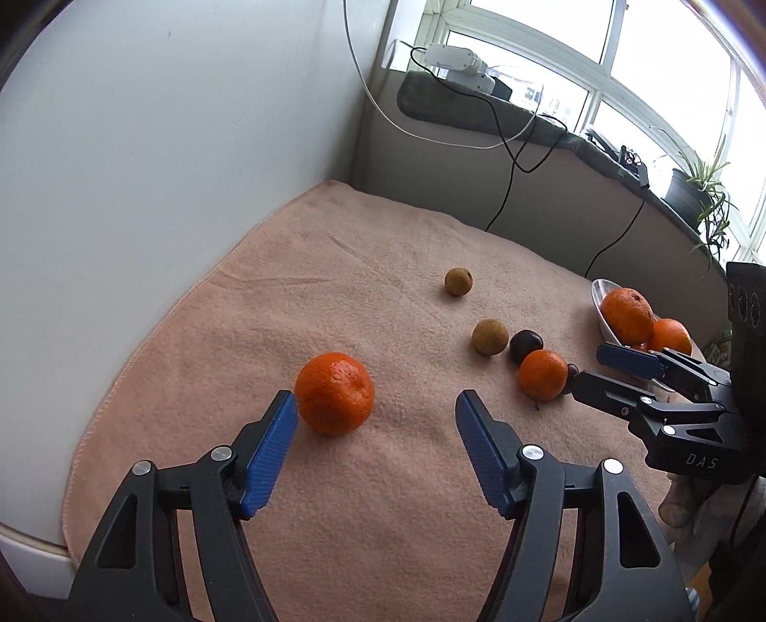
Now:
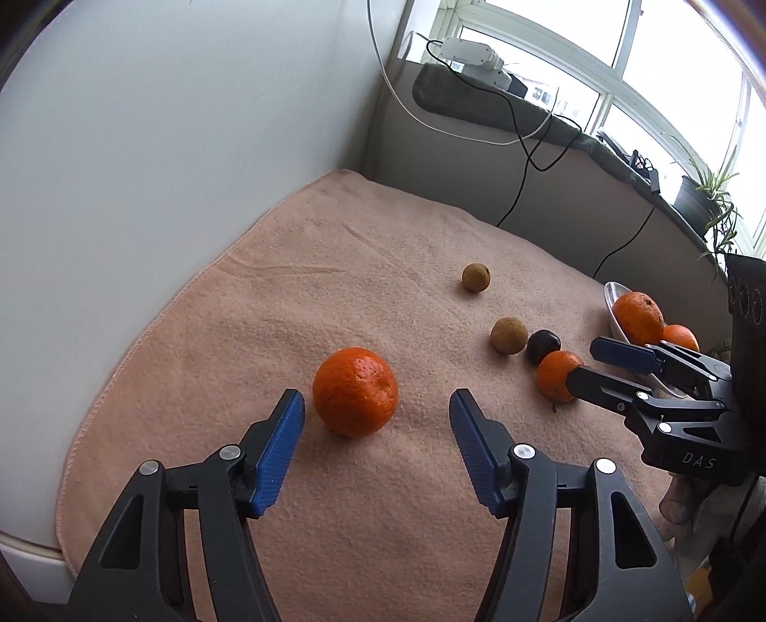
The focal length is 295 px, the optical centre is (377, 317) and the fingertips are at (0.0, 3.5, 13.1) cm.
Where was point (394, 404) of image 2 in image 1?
[370, 404]
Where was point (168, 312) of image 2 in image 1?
[164, 324]
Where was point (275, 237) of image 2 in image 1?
[263, 250]
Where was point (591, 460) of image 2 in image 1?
[590, 459]
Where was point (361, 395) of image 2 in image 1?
[336, 395]
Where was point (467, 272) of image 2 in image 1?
[449, 276]
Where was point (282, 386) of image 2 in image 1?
[270, 390]
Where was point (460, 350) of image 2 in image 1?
[441, 353]
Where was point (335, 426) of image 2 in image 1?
[315, 425]
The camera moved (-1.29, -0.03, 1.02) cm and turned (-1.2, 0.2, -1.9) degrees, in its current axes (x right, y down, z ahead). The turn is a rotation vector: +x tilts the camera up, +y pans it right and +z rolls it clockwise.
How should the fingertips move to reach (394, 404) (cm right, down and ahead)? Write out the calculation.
Match in image 1: (370, 404)
Lens distortion: small
With the camera's turn undone = (370, 404) rotated by (1.2, -0.2, 1.9) degrees = (366, 397)
Disparity in x = 366 - 394 = -28 px
Pixels from centre = 366 - 377 = -11 px
Depth = (focal length * move right - pixels from centre * move ahead) / disparity = (295 * (-1.29) - (-11) * 1.02) / (-28) = (-380.55 - (-11.22)) / (-28) = -369.33 / (-28) = 13.2 cm
Right of the camera = (x - centre x) * depth / focal length = (394 - 377) * 13.2 / 295 = 0.8 cm
Down from the camera = (y - centre y) * depth / focal length = (404 - 317) * 13.2 / 295 = 3.9 cm
Offset = (right, down, depth) - fingertips = (0.8, 3.9, 13.2) - (0.0, 3.5, 13.1) = (0.8, 0.4, 0.1) cm
Would closing now pinch that exact spot? yes
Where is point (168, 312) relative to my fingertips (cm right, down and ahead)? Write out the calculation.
Match in image 1: (164, 324)
Lens distortion: too large to triangulate
Depth ~ 14.0 cm
Right of the camera ~ -12.2 cm
Down from the camera ~ -0.3 cm
Offset = (right, down, depth) - fingertips = (-12.2, -0.3, 14.0) - (0.0, 3.5, 13.1) = (-12.2, -3.8, 0.9) cm
Would closing now pinch that exact spot? no
